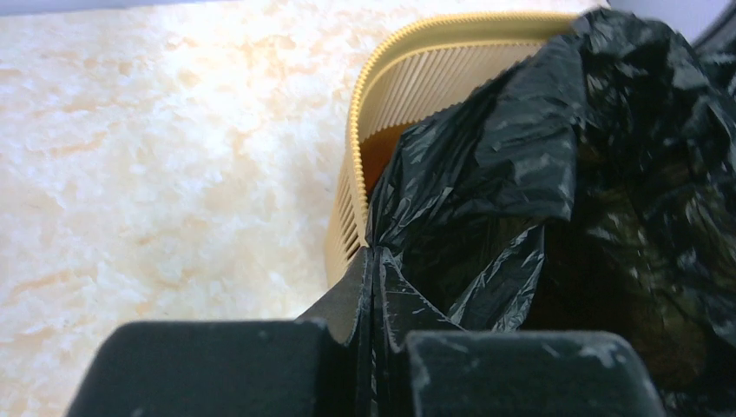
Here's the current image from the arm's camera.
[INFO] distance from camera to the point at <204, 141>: 45.6 centimeters
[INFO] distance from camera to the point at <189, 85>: 47.2 centimeters
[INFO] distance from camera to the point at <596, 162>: 25.4 centimeters
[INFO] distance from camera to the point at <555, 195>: 17.3 centimeters
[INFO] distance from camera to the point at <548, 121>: 18.9 centimeters
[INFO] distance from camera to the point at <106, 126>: 43.3 centimeters
